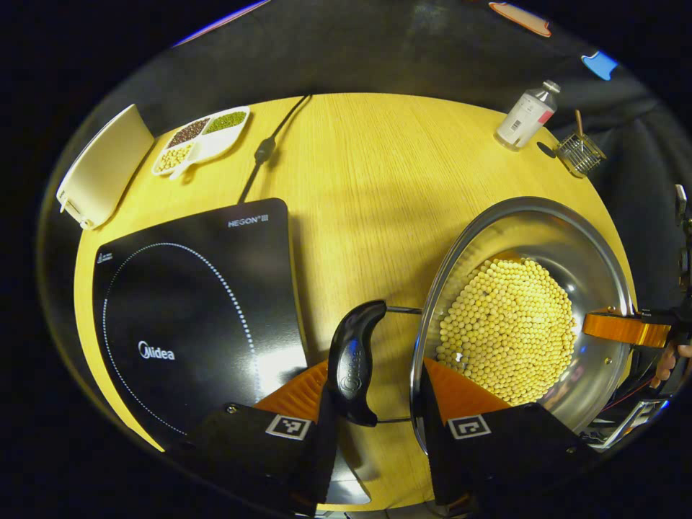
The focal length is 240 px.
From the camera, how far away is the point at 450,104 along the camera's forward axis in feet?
1.048

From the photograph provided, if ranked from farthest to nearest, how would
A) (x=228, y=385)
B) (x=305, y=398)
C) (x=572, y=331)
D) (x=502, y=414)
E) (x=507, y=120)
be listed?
(x=507, y=120) → (x=572, y=331) → (x=228, y=385) → (x=305, y=398) → (x=502, y=414)

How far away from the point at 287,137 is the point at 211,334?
275mm

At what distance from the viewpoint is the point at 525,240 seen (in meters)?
0.164

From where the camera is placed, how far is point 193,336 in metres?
0.130

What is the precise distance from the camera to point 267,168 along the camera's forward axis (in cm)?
24.2

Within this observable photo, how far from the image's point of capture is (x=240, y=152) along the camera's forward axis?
255mm

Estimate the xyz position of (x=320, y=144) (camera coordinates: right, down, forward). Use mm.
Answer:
(-38, -164, 258)

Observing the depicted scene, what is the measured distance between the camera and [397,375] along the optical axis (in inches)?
6.51

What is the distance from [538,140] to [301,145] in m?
0.494

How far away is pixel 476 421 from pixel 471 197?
0.847 feet

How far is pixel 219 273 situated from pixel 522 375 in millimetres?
273

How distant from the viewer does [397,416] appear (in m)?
0.150

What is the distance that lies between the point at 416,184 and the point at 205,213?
0.215 m

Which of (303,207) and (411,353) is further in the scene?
(303,207)

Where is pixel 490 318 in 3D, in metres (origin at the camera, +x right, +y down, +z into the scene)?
(0.125, 0.060, 0.168)

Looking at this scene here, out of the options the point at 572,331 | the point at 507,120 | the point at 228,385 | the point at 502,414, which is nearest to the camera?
the point at 502,414

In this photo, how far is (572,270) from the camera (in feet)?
0.515

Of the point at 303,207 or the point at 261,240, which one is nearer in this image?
the point at 261,240

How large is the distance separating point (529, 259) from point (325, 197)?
0.223m

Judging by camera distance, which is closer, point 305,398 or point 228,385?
point 305,398

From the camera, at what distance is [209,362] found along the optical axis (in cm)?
12.5

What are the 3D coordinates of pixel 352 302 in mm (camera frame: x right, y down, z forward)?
(4, 40, 188)
